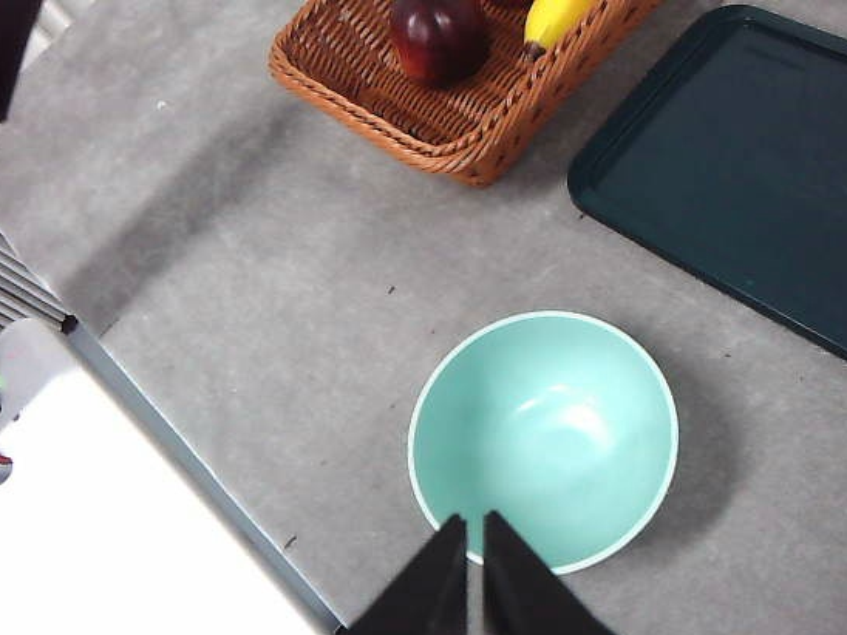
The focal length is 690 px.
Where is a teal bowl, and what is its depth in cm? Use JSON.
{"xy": [546, 425], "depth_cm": 35.8}
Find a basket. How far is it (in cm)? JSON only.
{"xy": [374, 96], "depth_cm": 48.2}
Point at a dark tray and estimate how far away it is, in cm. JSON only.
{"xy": [776, 158], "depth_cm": 37.8}
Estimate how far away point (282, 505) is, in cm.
39.0
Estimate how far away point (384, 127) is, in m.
0.39
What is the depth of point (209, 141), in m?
0.53
